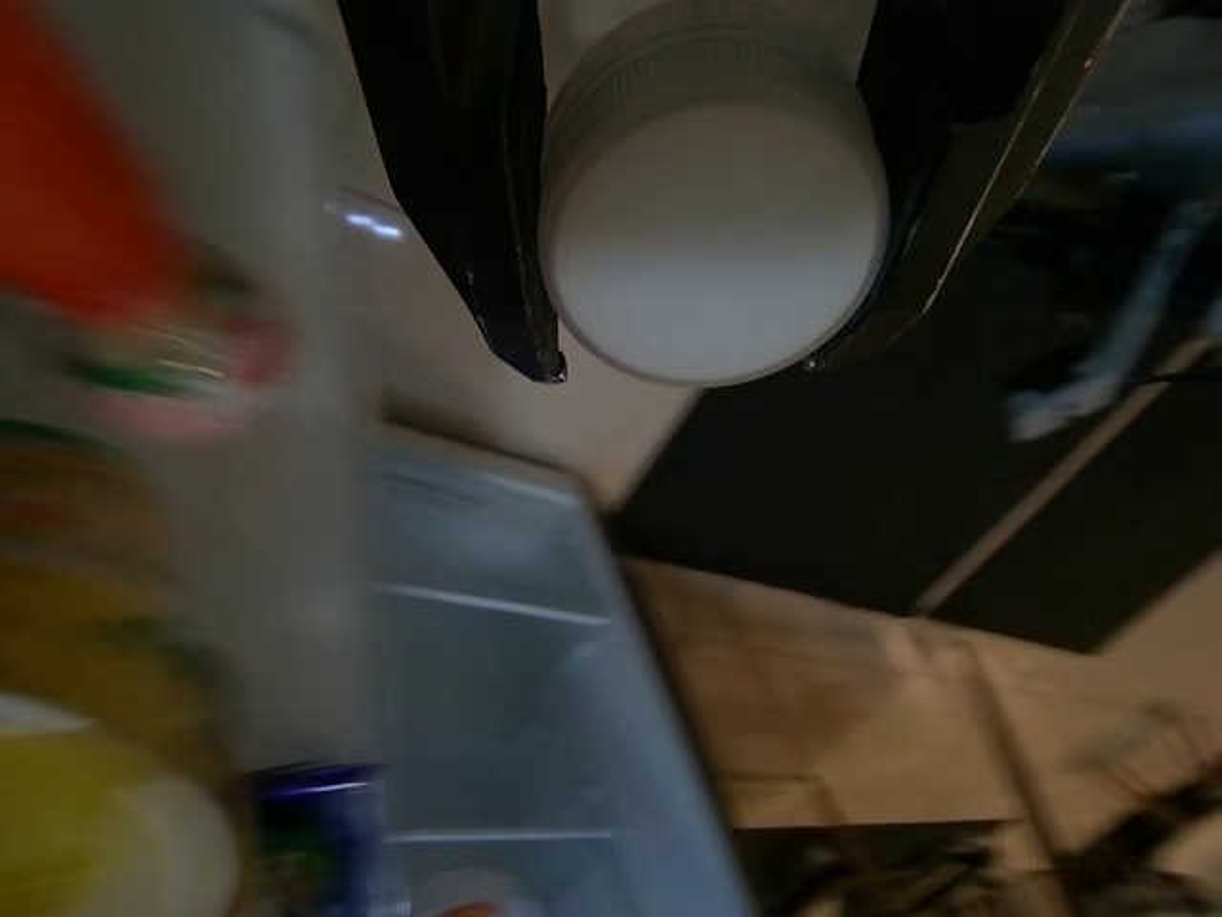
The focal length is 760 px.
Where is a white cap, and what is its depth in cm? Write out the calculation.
Pixel: (716, 230)
Opposite edges: (543, 193), (886, 193)
Size in the image = 886 − 543 = 343 px
Physical size ≈ 3.2 cm
Distance = focal length × physical size ÷ size in the image = 760 × 3.2 ÷ 343 = 7.1 cm
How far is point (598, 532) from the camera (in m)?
1.04
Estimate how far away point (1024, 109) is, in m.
0.06
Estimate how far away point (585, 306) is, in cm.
7.8
